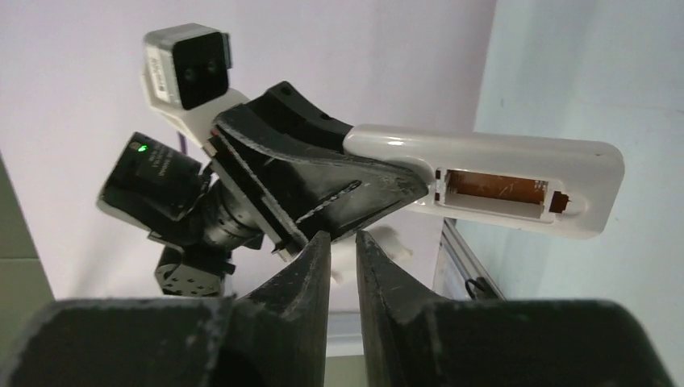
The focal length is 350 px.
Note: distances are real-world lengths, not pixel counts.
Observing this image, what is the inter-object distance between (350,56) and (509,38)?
0.27 metres

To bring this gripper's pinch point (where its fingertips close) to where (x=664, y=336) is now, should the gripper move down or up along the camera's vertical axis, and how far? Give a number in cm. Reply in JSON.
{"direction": "down", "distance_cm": 9.9}

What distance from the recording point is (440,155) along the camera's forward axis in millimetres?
169

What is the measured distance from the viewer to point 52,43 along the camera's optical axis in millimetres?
617

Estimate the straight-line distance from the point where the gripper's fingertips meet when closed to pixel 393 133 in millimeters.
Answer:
63

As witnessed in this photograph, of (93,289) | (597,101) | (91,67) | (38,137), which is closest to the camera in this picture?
(597,101)

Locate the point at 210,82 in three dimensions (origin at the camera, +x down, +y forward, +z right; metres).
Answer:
(-0.072, 0.220, -0.085)

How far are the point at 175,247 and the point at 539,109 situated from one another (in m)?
0.46

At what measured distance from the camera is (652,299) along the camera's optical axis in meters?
0.29

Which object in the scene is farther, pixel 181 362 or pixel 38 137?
pixel 38 137

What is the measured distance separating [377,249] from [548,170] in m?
0.09

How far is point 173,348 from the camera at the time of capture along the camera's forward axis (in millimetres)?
31

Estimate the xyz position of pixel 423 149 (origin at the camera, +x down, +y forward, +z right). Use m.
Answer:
(-0.023, 0.172, 0.039)

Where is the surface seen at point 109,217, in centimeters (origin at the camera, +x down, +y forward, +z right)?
(4.9, 75.7, -51.9)

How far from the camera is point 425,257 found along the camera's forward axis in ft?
2.78

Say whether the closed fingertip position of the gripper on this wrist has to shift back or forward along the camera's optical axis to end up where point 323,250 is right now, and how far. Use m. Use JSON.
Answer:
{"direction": "back", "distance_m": 0.034}

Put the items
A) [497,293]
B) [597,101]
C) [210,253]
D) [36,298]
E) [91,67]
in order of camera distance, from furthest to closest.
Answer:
[36,298]
[91,67]
[497,293]
[597,101]
[210,253]

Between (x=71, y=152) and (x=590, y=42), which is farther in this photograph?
(x=71, y=152)

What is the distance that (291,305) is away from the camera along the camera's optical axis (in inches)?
2.79

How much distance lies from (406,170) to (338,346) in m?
0.41

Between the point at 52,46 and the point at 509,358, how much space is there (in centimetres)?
84.8

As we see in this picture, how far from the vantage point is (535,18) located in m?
0.47

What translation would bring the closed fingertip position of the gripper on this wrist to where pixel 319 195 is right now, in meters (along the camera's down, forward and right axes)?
(-0.017, 0.055, -0.014)

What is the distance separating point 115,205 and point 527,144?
264mm

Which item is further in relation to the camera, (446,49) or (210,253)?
(446,49)

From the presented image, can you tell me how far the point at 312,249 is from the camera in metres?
0.12

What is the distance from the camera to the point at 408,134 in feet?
0.57
